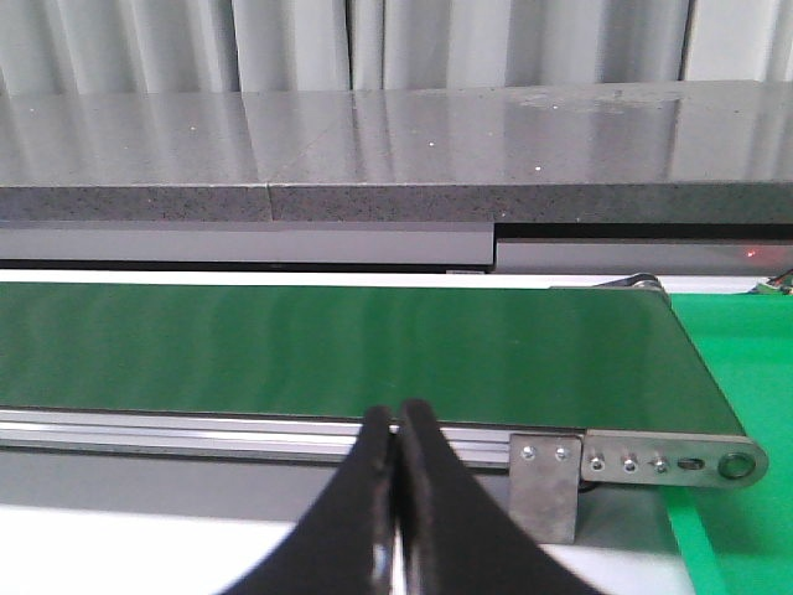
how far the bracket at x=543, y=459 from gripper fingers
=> 193 millimetres.
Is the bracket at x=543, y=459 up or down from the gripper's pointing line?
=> Down.
